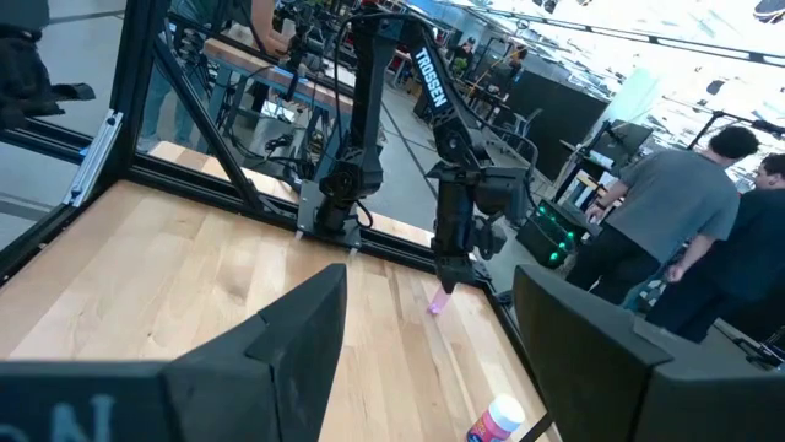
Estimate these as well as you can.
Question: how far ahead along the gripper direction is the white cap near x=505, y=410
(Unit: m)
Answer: 0.260

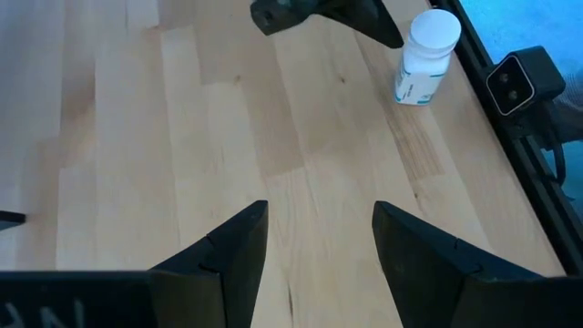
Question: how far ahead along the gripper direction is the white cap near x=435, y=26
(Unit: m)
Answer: 0.166

